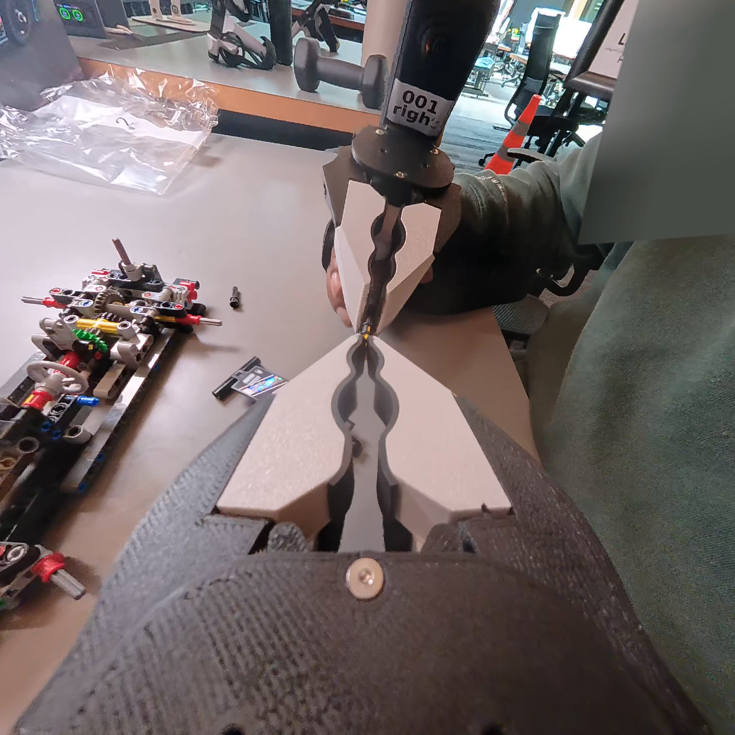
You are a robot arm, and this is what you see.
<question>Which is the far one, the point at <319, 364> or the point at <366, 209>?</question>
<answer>point at <366, 209></answer>
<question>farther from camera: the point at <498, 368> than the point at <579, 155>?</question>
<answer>no</answer>
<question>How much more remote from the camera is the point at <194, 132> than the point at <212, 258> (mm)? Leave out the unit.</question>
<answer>128</answer>
